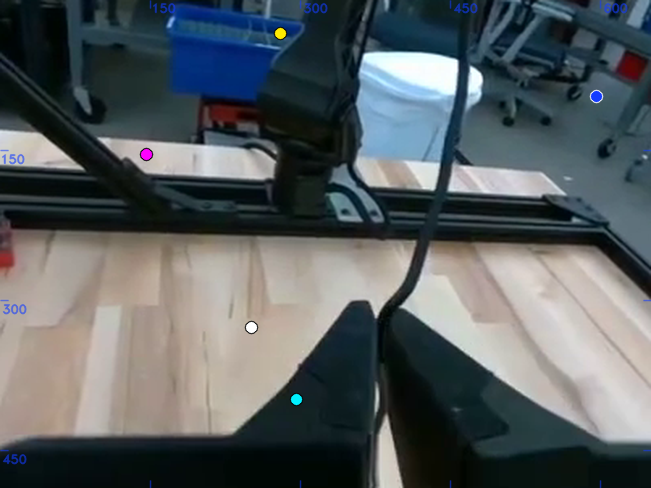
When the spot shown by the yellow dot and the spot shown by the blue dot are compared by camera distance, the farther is the spot shown by the blue dot.
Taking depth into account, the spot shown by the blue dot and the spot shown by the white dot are 437.7 cm apart.
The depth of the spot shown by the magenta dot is 58.1 cm.
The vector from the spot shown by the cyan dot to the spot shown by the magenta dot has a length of 56.4 cm.
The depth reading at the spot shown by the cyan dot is 6.6 cm.
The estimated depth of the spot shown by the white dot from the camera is 40.1 cm.
